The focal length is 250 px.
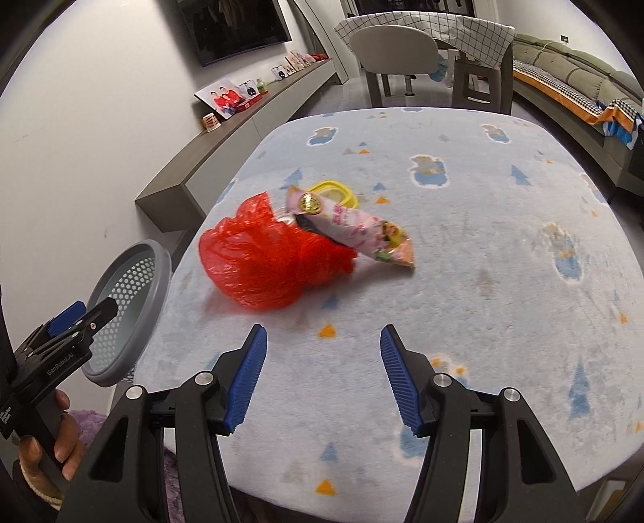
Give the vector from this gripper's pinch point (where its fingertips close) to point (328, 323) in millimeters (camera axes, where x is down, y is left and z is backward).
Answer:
(6, -3, -85)

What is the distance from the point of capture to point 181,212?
761 mm

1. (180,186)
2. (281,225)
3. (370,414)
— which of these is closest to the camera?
(370,414)

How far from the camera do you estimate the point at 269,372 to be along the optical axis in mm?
200

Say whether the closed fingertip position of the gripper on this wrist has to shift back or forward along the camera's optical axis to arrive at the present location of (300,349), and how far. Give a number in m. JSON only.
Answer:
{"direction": "forward", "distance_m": 0.077}

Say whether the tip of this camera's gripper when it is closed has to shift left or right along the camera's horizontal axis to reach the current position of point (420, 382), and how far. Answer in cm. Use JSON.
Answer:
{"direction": "right", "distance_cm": 3.3}

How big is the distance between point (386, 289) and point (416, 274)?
0.107 feet

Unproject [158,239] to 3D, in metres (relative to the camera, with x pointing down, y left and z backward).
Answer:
(-0.152, 0.701, -0.879)

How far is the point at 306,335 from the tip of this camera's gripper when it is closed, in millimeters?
86

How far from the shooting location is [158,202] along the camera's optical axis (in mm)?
729

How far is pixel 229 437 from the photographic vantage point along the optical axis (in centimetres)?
16.9

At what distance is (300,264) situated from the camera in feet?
0.711

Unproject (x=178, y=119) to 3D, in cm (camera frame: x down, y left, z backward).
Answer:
(-73.7, 68.8, -85.4)

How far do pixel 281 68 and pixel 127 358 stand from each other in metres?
2.180

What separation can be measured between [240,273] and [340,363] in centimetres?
13.2

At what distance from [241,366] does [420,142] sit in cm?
41.9

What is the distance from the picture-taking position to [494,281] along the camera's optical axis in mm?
193

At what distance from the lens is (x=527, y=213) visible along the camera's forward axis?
0.222 meters

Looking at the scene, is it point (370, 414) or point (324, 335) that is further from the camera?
point (324, 335)

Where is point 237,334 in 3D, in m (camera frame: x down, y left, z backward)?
(0.059, 0.084, -0.230)

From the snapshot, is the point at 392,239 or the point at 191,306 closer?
the point at 392,239

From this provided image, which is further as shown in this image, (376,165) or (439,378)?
(376,165)

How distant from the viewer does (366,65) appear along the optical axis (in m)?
0.766

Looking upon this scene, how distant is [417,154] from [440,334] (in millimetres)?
284

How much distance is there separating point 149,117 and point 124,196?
0.377 m

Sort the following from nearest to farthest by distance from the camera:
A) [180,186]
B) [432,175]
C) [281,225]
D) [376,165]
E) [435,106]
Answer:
[281,225]
[432,175]
[376,165]
[180,186]
[435,106]

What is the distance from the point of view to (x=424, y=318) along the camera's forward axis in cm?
19.4
